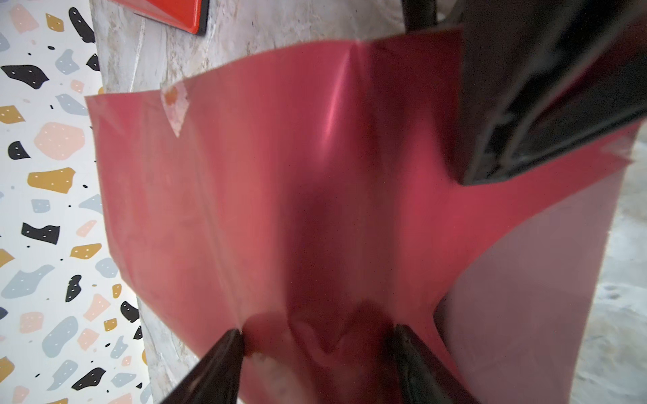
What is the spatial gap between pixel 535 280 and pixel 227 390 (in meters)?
0.130

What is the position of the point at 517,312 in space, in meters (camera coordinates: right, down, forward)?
(0.089, 0.042, 0.102)

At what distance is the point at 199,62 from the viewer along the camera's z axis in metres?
0.214

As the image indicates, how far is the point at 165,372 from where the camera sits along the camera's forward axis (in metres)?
0.406

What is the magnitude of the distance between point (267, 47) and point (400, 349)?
19.1 centimetres

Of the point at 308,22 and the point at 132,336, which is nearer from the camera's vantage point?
the point at 308,22

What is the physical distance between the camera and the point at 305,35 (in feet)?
0.475

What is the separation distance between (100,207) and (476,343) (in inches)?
23.23

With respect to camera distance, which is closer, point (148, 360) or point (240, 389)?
point (240, 389)

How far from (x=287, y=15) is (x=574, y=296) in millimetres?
206

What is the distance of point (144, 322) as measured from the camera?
17.28 inches

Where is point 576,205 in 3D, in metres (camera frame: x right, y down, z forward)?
(0.098, -0.003, 0.087)

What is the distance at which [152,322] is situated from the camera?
410mm

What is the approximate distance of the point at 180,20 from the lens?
0.188m

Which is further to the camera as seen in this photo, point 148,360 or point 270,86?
point 148,360

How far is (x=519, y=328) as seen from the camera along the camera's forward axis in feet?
0.335

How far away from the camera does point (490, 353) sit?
11.0 cm

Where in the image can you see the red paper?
(280, 174)
